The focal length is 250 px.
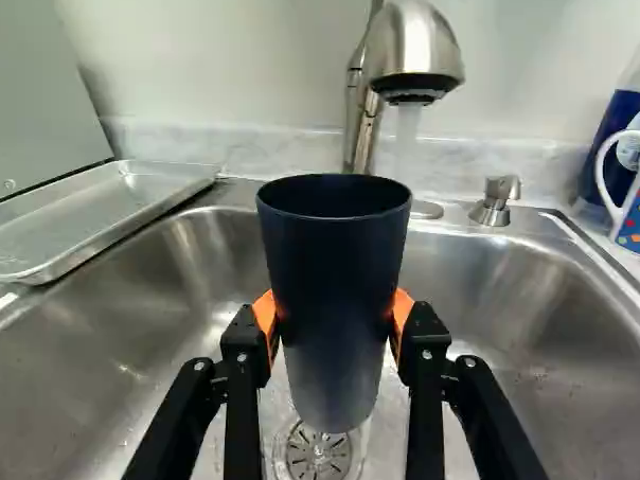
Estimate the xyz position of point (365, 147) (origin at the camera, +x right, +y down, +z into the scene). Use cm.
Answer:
(5.6, -11.4, 31.5)

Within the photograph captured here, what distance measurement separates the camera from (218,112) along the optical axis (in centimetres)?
48.2

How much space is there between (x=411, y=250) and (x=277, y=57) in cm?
36.9

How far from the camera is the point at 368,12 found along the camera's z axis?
14.08 inches

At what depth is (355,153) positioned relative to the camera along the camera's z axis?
327 millimetres

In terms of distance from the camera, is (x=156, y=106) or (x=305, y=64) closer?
(x=305, y=64)

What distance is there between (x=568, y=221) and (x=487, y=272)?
149mm

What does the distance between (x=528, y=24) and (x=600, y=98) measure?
0.150 meters

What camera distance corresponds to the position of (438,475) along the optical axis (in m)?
0.075

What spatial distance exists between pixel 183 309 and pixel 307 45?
450 mm

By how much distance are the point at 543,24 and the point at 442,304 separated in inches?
15.83

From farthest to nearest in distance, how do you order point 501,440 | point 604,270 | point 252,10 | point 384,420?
point 252,10, point 384,420, point 604,270, point 501,440

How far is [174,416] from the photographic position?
0.097 metres

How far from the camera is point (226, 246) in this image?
423 millimetres

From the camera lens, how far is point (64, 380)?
0.253 meters

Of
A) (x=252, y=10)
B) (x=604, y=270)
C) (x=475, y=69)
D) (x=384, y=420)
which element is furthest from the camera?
(x=252, y=10)

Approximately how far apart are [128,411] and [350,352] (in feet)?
1.163

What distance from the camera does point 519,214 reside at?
0.366 metres

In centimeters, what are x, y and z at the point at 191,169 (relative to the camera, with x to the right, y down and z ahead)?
(-24.3, -13.3, 49.3)

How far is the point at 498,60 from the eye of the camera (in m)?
0.347

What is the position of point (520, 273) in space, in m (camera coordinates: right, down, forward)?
(0.261, 0.044, 0.314)

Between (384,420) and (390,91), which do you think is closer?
(390,91)

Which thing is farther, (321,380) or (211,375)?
(321,380)
